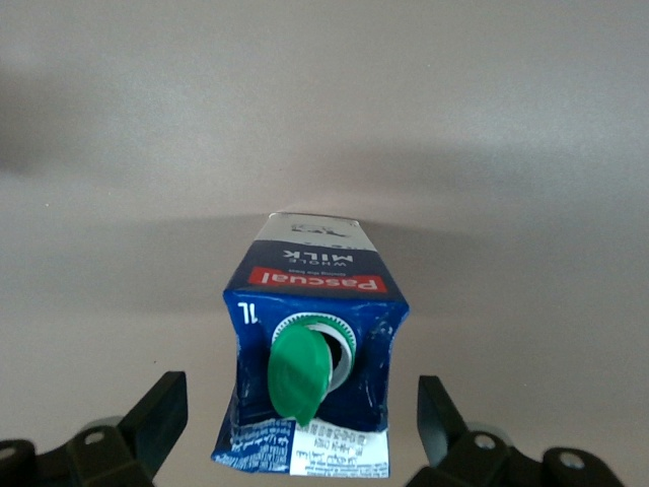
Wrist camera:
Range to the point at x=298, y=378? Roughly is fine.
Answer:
Approximately 5 in.
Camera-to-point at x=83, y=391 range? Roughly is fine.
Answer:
14 in, roughly.
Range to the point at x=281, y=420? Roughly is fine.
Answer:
Maybe 6 in.
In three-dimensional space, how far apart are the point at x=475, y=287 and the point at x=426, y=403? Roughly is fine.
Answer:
roughly 9 in
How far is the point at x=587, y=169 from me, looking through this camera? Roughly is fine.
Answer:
It's 13 in away.
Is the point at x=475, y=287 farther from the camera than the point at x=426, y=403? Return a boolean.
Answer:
True
